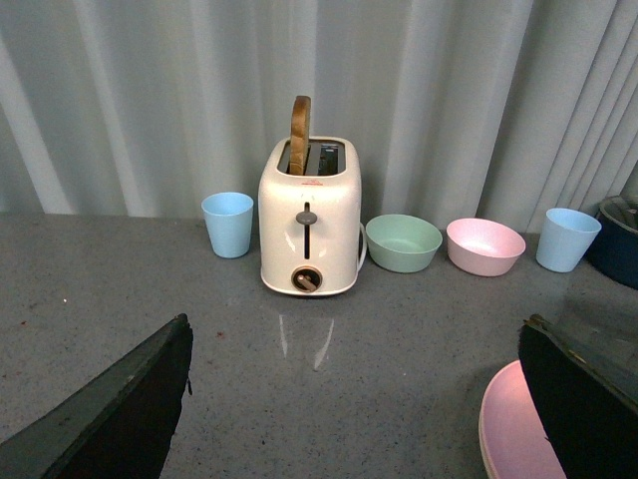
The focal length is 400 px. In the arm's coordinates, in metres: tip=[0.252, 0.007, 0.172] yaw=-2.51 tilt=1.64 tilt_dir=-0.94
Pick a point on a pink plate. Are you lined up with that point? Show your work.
Pink plate: at (501, 444)
Going straight down, the gripper lands: below the image
Gap right in the image ≈ 0.164 m
Gap up in the image ≈ 0.160 m
Image right, in the arm's axes = (cos(yaw), sin(yaw)) = (cos(-2.51), sin(-2.51)) = (-0.807, -0.590)
Image up, in the arm's axes = (-sin(yaw), cos(yaw)) = (0.590, -0.807)
Move = gap right × image right + gap up × image up = 0.164 × (-0.807, -0.590) + 0.160 × (0.590, -0.807) = (-0.038, -0.226) m
Target = tip + move = (0.252, 0.007) + (-0.038, -0.226) = (0.214, -0.219) m
Distance to move = √((-0.038)² + (-0.226)²) = 0.229 m
Lined up (within 0.02 m)? 0.229 ≥ 0.02, so no
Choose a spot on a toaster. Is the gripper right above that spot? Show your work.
Toaster: at (309, 210)
Going straight down, the gripper lands: below the image
Gap right in the image ≈ -0.017 m
Gap up in the image ≈ 0.347 m
Image right, in the arm's axes = (cos(yaw), sin(yaw)) = (cos(-2.51), sin(-2.51)) = (-0.807, -0.590)
Image up, in the arm's axes = (-sin(yaw), cos(yaw)) = (0.590, -0.807)
Move = gap right × image right + gap up × image up = -0.017 × (-0.807, -0.590) + 0.347 × (0.590, -0.807) = (0.218, -0.270) m
Target = tip + move = (0.252, 0.007) + (0.218, -0.270) = (0.470, -0.263) m
Distance to move = √(0.218² + (-0.270)²) = 0.347 m
Lined up (within 0.02 m)? 0.347 ≥ 0.02, so no
